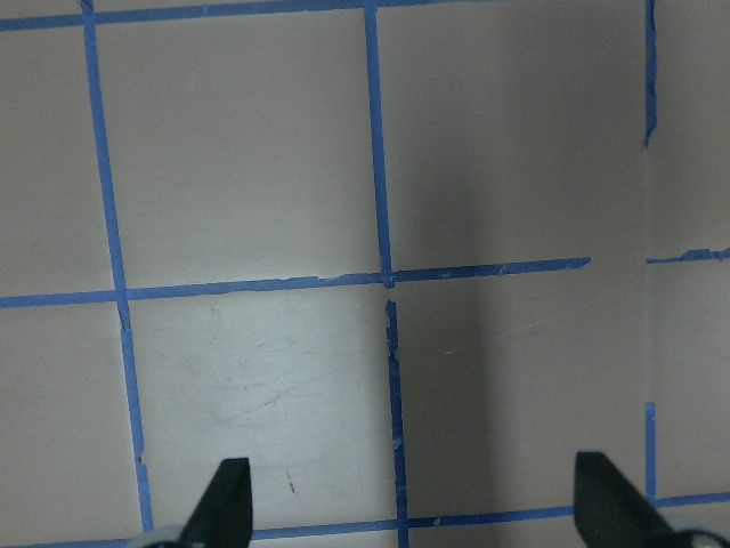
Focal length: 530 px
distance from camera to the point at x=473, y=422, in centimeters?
It's about 50 cm away.

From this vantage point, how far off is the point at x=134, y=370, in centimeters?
Approximately 48 cm.

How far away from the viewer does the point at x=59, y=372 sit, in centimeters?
Its depth is about 48 cm.

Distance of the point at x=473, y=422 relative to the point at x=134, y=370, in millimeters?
319 mm

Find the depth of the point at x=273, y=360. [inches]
Approximately 19 in.

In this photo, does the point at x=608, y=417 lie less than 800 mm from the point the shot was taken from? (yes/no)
yes

